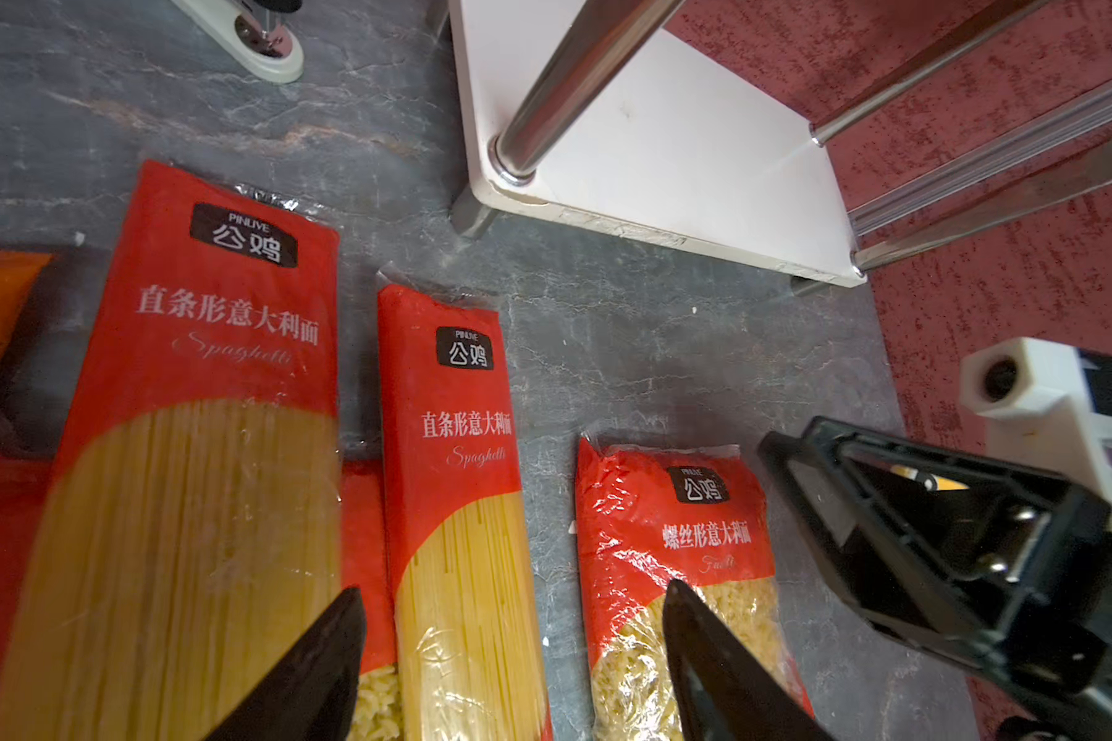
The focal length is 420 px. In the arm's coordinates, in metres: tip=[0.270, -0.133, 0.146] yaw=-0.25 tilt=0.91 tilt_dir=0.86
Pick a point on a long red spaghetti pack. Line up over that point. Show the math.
Long red spaghetti pack: pixel (467, 626)
Going straight down, the gripper lands at: (383, 563)
Error right in the picture ≈ 0.039 m
Error up in the picture ≈ -0.027 m
Picture right, in the arm's axes = (cos(yaw), sin(yaw)) = (cos(-0.25), sin(-0.25)) = (0.969, -0.247)
Picture up, in the arm's axes = (-sin(yaw), cos(yaw)) = (0.247, 0.969)
Move = error right * picture right + error up * picture up = 0.039 * (0.969, -0.247) + (-0.027) * (0.247, 0.969) = (0.031, -0.036) m
Target = tip + move = (0.270, -0.133) + (0.031, -0.036) = (0.301, -0.169) m
Length of the move = sqrt(0.031^2 + (-0.036)^2) = 0.048 m
Lined up already (within 0.02 m)? 0.048 >= 0.02, so no
